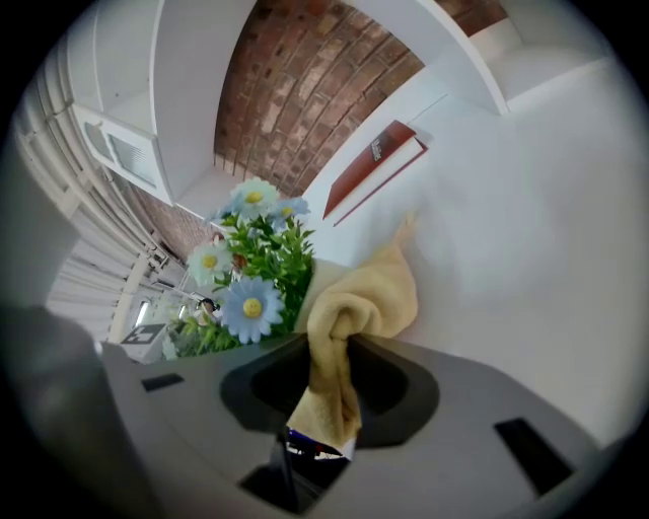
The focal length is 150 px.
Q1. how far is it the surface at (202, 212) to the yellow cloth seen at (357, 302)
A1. 65.3 cm

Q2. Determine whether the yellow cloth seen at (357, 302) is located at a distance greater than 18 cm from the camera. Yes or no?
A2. no

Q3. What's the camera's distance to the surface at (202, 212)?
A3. 46.8 cm

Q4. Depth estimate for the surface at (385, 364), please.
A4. 6.3 cm

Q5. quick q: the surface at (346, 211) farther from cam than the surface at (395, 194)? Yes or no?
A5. yes

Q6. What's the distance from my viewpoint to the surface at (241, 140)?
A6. 48.3 cm

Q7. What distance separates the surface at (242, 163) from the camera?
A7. 58.5 cm

